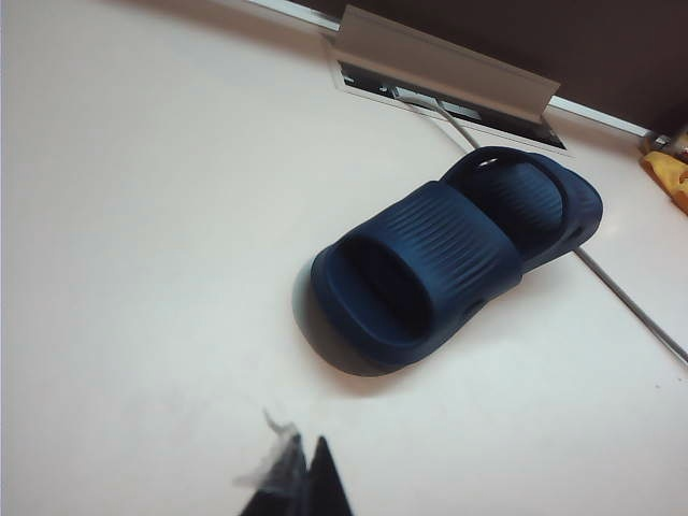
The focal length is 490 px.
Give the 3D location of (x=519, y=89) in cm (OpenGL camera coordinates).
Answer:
(25.4, 25.9, -74.8)

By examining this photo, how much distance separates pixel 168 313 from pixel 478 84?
598 mm

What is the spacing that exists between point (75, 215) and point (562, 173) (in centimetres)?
36.9

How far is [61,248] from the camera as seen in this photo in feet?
0.980

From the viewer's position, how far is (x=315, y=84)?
22.19 inches

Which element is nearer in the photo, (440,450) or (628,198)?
(440,450)

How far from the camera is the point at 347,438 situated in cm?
29.4

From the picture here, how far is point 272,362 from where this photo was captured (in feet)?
1.004

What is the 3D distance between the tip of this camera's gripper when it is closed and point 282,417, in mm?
201

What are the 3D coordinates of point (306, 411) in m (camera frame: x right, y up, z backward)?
(-0.028, -0.092, -0.295)

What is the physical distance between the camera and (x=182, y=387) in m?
0.273

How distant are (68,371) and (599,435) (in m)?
0.371

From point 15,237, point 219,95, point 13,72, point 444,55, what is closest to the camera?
point 15,237

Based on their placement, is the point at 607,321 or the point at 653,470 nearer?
the point at 653,470

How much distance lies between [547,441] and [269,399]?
20.8cm

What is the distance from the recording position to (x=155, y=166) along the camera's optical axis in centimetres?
37.6

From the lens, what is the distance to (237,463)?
0.258 meters

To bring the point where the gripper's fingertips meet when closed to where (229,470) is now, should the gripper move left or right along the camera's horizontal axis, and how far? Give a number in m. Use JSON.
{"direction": "left", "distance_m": 0.055}

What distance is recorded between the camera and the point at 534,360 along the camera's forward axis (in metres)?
0.408

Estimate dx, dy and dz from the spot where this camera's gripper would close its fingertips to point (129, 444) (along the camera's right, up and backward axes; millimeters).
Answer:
(-102, -54, -149)

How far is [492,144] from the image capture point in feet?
2.138

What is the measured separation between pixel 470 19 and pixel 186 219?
20.79 inches

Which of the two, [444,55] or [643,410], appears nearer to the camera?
[643,410]

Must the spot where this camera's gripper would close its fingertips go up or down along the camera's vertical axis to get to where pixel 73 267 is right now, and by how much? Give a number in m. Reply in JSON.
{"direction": "up", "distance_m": 0.033}

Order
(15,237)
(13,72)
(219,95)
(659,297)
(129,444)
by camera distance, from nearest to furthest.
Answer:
(129,444) < (15,237) < (13,72) < (219,95) < (659,297)

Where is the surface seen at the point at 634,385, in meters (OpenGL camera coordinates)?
(0.254, -0.114, -0.443)

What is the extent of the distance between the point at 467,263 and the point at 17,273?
0.917 ft
